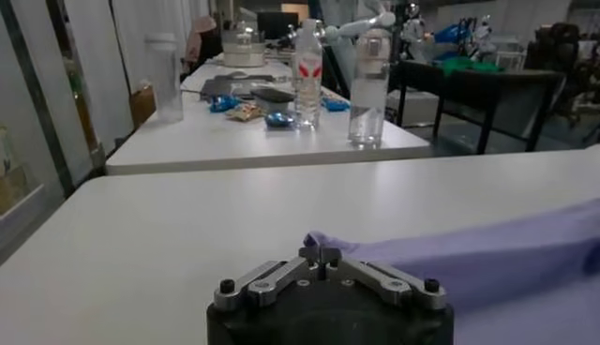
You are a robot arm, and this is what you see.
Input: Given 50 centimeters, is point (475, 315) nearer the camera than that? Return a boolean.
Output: True
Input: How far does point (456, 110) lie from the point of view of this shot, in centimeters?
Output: Point (456, 110) sits about 281.4 centimeters away.
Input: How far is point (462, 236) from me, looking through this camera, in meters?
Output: 0.294 meters or so.
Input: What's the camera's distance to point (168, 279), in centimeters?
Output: 27.1 centimeters from the camera.
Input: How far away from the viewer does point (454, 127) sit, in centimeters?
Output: It's about 341.1 centimeters away.
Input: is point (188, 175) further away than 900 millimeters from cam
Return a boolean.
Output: False
